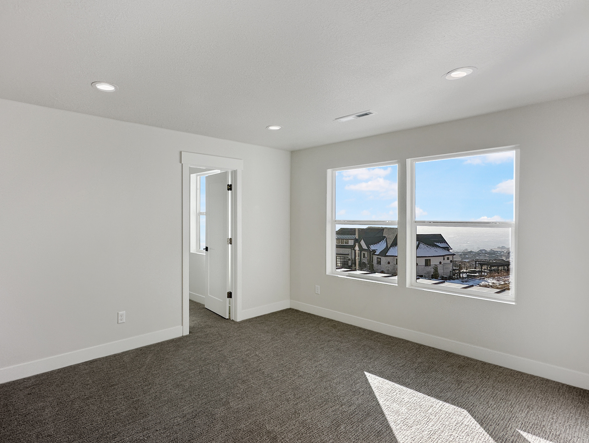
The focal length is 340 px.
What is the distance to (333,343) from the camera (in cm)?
383

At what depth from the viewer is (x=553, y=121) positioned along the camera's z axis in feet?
10.1

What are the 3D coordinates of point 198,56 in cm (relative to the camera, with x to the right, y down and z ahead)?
(-61, -104, 213)

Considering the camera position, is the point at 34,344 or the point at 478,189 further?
the point at 478,189

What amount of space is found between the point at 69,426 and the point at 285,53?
283 cm

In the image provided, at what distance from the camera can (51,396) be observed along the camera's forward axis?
2.53 metres

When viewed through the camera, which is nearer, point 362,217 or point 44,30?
point 44,30

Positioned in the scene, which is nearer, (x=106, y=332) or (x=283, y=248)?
(x=106, y=332)

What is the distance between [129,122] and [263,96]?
5.27 ft

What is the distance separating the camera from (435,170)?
12.8 ft

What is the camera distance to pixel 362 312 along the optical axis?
443 centimetres

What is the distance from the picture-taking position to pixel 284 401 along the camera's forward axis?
2.59m

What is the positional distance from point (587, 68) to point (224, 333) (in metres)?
4.02

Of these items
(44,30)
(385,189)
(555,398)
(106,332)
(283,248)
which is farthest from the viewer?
(283,248)

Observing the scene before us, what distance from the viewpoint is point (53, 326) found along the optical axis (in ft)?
9.83

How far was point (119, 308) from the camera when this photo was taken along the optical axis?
3.44 metres

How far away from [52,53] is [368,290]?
388cm

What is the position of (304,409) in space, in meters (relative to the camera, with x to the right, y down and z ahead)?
(0.07, 1.38, 2.49)

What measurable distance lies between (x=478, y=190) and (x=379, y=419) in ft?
7.95

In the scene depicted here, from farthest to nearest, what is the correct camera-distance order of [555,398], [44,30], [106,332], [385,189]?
[385,189] → [106,332] → [555,398] → [44,30]

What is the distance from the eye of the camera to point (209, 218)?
5025 millimetres

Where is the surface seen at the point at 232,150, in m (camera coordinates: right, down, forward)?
(-0.83, -0.94, 4.48)

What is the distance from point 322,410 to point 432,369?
1316 millimetres
